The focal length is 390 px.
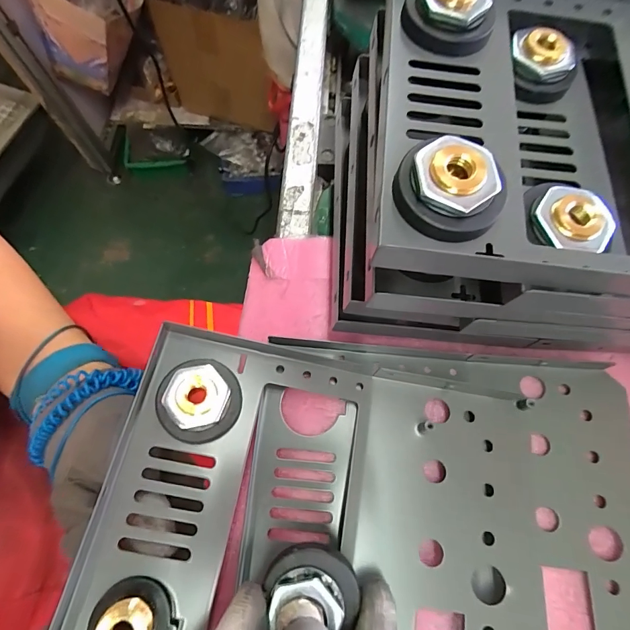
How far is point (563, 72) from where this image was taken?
0.166 metres

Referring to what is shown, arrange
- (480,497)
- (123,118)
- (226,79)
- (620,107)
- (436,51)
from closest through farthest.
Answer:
(436,51) < (480,497) < (620,107) < (226,79) < (123,118)

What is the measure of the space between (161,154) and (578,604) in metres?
1.224

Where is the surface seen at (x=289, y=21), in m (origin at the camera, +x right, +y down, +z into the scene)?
(-0.031, -0.361, 0.474)

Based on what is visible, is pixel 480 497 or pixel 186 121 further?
pixel 186 121

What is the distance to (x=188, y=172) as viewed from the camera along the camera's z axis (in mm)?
1159

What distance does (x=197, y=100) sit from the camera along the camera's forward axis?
108.2 cm

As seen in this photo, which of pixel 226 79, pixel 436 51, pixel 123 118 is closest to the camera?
pixel 436 51

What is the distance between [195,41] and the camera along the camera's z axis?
933mm

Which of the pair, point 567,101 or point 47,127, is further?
point 47,127

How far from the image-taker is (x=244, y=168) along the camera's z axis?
1113 mm

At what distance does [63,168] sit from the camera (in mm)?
1164

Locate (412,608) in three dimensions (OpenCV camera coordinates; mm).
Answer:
(41, 123, 162)

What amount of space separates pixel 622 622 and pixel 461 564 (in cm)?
7.5

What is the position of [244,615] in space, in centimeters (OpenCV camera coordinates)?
(-2.5, 10.6, 13.6)

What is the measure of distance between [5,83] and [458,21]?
1419 millimetres

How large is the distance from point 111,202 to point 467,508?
4.315 ft

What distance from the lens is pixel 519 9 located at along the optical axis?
0.568 ft

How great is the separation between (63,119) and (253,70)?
49.2cm

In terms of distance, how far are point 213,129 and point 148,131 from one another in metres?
0.178

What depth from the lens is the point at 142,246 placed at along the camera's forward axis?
1219 millimetres

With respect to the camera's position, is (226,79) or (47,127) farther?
(47,127)

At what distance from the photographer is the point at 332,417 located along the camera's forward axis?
203 mm
